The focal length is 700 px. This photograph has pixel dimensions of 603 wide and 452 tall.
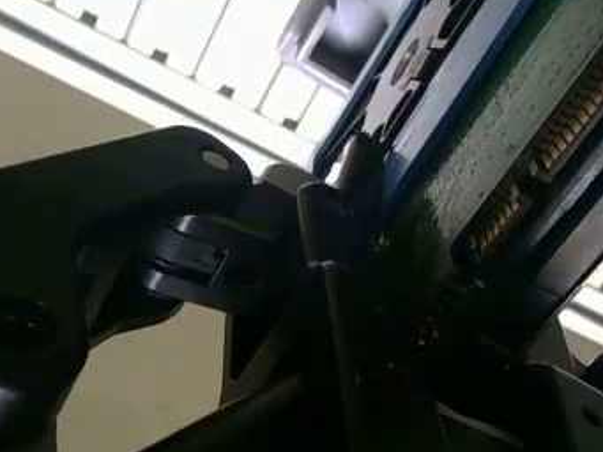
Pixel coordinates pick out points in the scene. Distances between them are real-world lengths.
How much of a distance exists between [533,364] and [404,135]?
0.186 feet

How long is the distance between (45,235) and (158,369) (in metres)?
1.532

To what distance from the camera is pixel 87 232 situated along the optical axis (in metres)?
0.091

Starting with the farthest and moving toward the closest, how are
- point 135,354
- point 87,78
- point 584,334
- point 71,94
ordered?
point 135,354 → point 71,94 → point 584,334 → point 87,78

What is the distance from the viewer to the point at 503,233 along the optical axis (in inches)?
4.05

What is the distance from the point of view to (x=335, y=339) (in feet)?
0.286

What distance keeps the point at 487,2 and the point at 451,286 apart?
0.196 ft

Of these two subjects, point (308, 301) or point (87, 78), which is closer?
point (308, 301)

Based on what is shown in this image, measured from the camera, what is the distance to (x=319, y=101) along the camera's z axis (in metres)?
0.401

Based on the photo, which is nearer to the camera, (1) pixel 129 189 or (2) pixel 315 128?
(1) pixel 129 189

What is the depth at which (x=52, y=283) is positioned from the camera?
3.12 inches

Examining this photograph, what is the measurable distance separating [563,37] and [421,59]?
57mm

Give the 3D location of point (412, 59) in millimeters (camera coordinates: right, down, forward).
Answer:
(27, -40, 167)

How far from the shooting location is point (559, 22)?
0.107 meters

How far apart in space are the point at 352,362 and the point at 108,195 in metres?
0.039

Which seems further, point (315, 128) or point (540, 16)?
point (315, 128)

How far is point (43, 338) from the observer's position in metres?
0.073

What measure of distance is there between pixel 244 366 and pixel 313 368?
21 millimetres

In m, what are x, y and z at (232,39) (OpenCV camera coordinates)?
(-0.037, -0.102, 0.389)

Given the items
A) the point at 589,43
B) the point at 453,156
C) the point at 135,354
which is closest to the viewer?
the point at 589,43

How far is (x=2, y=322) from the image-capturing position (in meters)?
0.073

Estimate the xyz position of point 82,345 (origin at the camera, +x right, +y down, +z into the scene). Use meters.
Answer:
(-0.022, 0.012, 0.074)

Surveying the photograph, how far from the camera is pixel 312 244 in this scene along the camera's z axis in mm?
110
